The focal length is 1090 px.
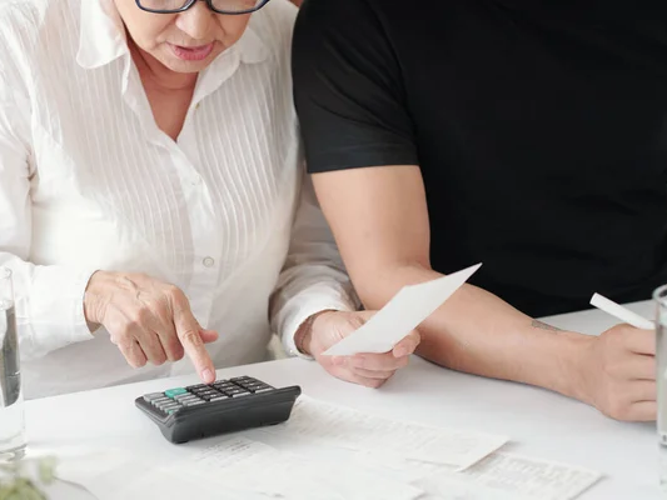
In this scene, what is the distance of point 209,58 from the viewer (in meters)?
1.56

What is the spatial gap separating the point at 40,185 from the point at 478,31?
0.73 metres

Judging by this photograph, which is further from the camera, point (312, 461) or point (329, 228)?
point (329, 228)

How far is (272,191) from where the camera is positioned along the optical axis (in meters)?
1.70

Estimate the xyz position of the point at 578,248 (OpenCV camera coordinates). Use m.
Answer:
(0.41, 0.00, 1.83)

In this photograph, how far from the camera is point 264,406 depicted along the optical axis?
1.22 m

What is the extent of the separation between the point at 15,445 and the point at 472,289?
0.66 metres

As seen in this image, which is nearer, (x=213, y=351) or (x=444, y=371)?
(x=444, y=371)

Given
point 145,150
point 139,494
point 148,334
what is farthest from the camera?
point 145,150

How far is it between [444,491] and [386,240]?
0.59m

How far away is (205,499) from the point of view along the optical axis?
3.50 ft

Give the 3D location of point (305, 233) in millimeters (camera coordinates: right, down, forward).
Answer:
(-45, -28, 1799)

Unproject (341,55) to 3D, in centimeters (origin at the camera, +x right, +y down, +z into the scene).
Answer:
(1, -30, 170)

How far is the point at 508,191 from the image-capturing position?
1773 mm

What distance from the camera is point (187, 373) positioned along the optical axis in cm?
165

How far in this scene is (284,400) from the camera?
123 cm

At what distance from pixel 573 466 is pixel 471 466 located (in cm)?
10

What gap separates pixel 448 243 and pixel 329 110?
310 millimetres

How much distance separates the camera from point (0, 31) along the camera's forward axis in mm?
1523

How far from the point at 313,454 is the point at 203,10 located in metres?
0.64

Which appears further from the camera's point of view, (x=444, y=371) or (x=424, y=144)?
(x=424, y=144)

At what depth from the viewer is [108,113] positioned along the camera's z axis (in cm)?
159

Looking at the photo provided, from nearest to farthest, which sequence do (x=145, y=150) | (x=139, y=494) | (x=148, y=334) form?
1. (x=139, y=494)
2. (x=148, y=334)
3. (x=145, y=150)
